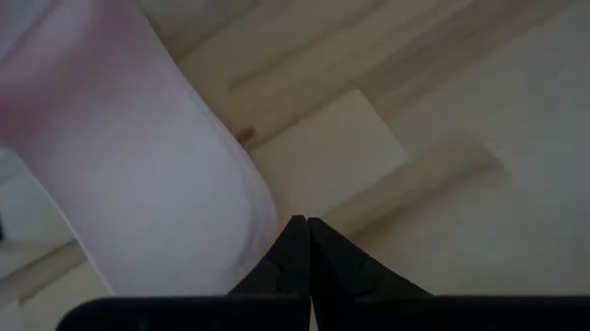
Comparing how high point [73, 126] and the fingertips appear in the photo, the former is higher.
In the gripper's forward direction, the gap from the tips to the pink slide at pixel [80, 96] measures 7.3 cm.
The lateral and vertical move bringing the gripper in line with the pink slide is 11.4 cm left and 4.0 cm up.
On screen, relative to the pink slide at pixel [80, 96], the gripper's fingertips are lower.
